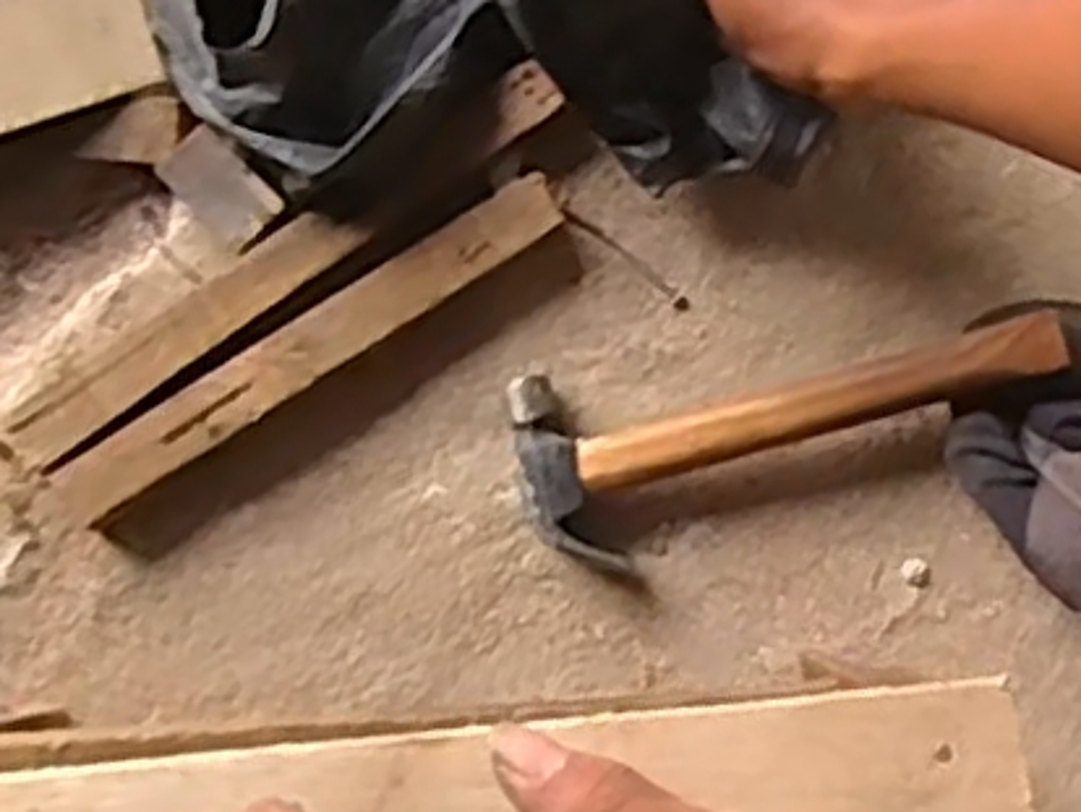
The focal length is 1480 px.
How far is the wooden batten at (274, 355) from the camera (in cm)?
67.1
